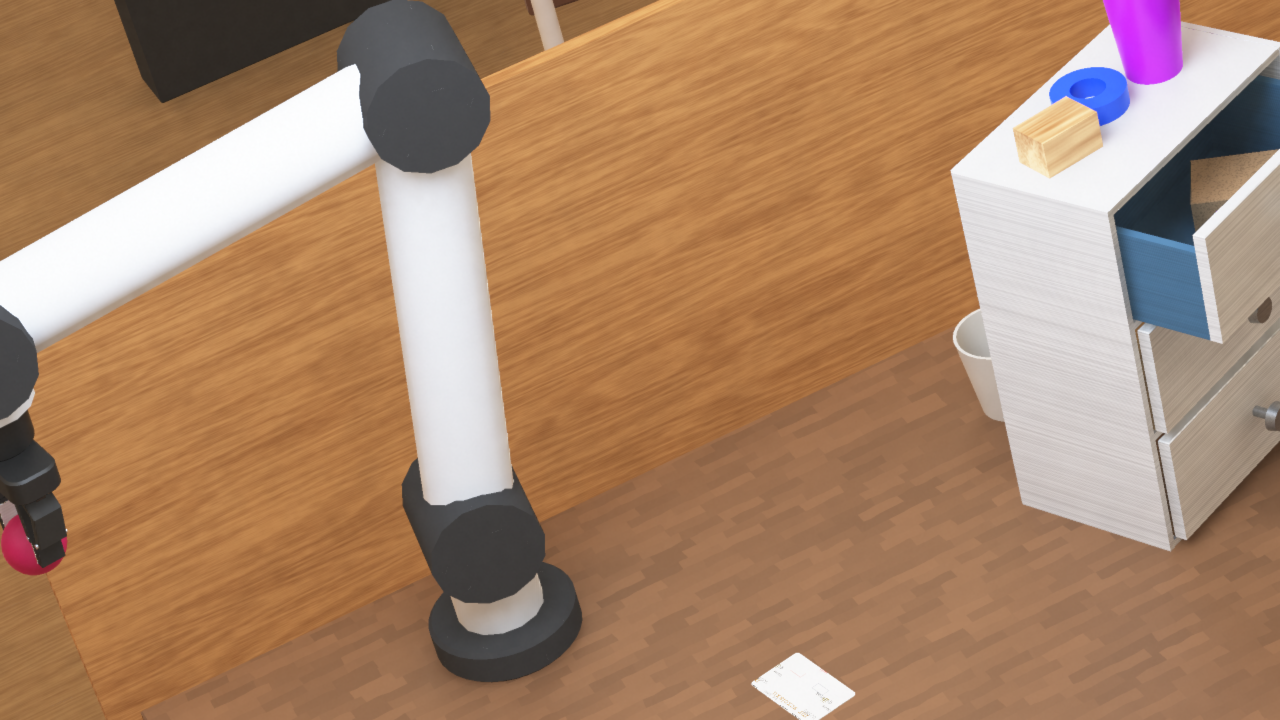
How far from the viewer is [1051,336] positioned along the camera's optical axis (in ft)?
10.618

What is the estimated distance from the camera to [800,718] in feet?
10.610

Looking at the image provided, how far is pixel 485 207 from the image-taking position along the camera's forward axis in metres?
3.682

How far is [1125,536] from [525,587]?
1.774 feet

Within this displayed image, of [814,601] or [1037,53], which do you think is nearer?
[814,601]

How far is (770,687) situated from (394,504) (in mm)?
654

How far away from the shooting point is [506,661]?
131.89 inches

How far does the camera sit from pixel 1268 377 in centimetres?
333.6

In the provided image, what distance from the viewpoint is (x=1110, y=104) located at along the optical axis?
3.194m

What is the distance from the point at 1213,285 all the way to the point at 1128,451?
0.235m

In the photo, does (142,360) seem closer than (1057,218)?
No

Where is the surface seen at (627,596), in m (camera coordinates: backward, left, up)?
(-3.427, 0.012, -0.218)

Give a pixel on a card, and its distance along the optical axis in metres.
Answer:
[803,688], 3.265 metres

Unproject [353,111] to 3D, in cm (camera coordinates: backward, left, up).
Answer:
(-306.0, 23.6, 20.4)

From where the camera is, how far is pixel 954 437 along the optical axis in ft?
11.508

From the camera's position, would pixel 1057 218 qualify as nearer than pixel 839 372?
Yes

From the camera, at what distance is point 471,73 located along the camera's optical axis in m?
3.045

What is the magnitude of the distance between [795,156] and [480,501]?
699 millimetres
